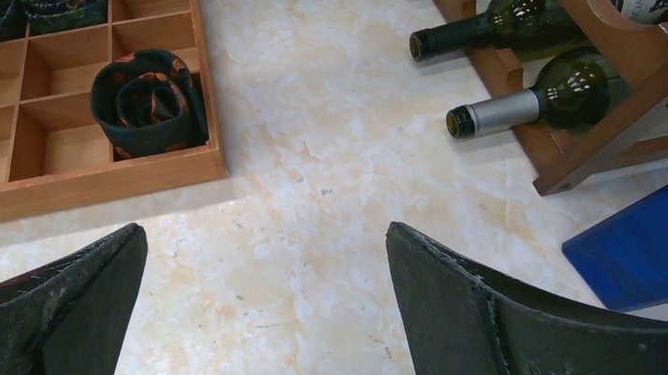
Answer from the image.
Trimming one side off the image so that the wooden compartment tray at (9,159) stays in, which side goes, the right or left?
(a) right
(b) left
(a) right
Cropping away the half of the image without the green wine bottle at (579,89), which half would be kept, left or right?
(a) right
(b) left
(a) right
